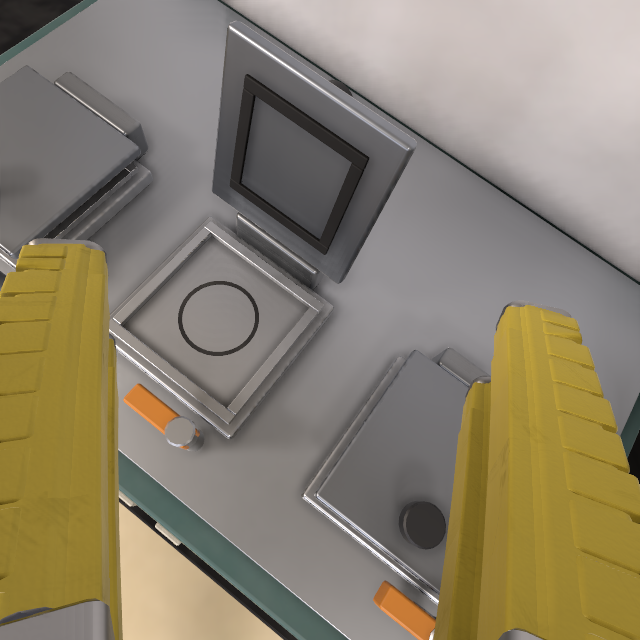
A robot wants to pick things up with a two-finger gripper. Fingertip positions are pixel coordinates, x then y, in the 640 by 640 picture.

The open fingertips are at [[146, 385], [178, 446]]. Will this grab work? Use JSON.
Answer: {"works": false, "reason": "finger_hits_object"}

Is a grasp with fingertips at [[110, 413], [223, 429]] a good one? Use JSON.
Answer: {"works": true}

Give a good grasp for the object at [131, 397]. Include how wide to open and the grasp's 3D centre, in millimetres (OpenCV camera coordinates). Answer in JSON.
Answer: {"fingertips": [[146, 444], [191, 398]], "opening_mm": 39, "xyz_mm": [-99, 66, 303]}

